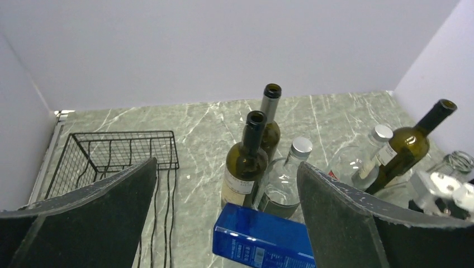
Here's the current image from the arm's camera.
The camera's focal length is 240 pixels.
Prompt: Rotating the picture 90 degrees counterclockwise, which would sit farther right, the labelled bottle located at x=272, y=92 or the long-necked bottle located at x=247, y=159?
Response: the long-necked bottle

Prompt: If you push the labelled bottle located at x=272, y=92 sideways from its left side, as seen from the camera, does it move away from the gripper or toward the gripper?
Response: away from the gripper

